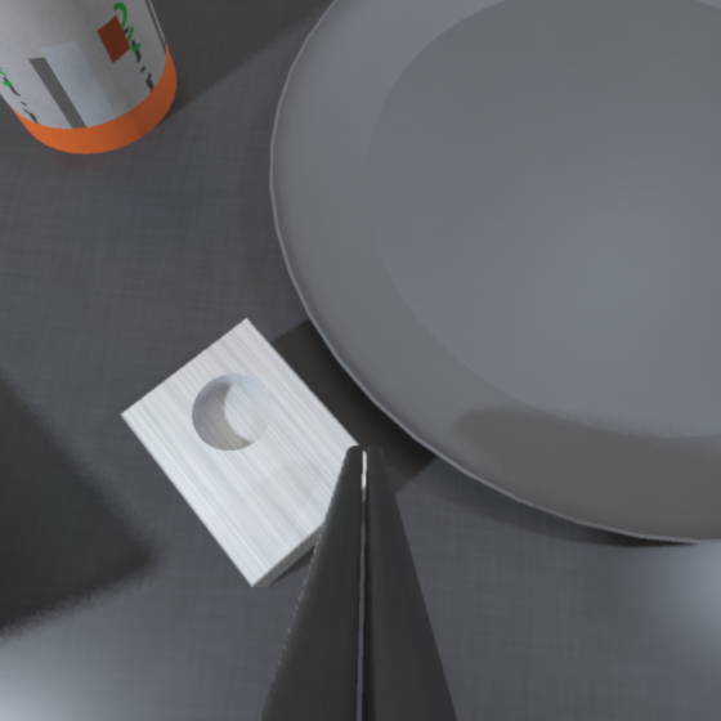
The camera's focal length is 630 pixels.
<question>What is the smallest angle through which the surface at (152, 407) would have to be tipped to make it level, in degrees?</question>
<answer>approximately 0 deg</answer>
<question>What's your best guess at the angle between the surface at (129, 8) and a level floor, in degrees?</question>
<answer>approximately 90 deg</answer>
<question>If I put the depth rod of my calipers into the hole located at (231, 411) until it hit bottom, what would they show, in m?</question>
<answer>approximately 0.01m</answer>
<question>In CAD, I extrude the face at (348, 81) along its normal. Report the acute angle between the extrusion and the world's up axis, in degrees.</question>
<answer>approximately 22 deg</answer>
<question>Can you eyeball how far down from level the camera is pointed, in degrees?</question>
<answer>approximately 70 deg</answer>
